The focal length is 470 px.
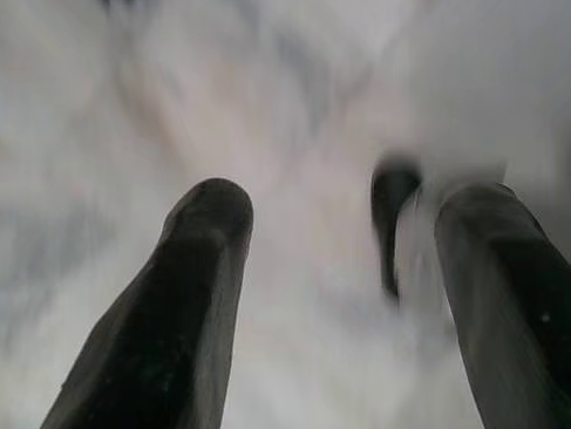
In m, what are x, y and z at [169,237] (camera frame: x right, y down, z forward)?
(-0.019, 0.004, 0.079)

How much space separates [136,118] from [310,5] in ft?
0.879

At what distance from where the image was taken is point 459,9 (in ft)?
1.875

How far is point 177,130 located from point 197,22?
0.462ft

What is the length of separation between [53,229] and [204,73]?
0.291m

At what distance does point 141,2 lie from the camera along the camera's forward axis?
1.993 feet

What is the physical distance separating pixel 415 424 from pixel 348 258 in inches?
9.37

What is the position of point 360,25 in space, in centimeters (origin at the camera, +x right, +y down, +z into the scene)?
(9.5, -24.0, 58.3)

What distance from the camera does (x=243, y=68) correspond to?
23.65 inches

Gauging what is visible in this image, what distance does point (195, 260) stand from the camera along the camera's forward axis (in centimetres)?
7.2

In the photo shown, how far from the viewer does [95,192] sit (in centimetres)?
63.8

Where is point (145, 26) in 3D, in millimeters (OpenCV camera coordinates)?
(-180, -244, 610)

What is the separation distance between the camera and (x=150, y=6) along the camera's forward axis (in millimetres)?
607

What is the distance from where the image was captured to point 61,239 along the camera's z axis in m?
0.648

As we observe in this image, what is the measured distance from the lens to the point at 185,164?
0.621 metres

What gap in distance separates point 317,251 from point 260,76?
0.236 m

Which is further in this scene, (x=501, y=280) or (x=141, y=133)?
(x=141, y=133)

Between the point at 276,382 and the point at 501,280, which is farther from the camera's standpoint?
the point at 276,382

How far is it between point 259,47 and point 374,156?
0.202m

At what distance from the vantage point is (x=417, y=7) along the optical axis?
1.887 feet
